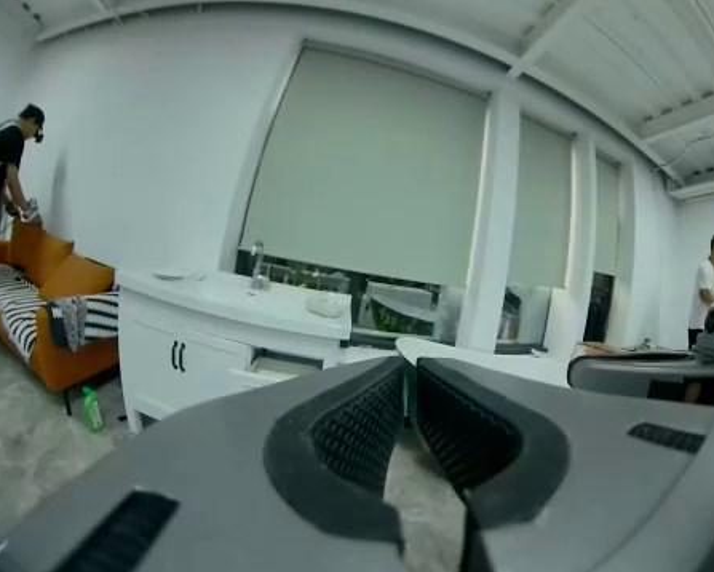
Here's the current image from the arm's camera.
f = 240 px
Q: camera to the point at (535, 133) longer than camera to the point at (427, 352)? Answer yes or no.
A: Yes.
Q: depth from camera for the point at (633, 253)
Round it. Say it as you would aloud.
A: Five feet.
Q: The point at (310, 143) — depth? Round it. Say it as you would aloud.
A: Five feet.
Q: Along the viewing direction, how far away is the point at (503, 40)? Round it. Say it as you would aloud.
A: Three feet.
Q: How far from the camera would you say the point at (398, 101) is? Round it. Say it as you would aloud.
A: Four feet.
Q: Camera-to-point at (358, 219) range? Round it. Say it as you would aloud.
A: Five feet.
